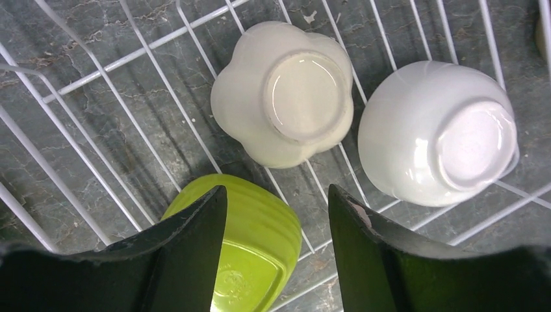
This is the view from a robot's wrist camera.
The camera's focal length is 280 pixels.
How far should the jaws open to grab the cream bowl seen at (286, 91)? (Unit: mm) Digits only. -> 85
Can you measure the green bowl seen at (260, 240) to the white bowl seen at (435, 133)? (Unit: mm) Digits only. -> 125
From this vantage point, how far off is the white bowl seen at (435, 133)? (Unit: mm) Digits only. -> 170
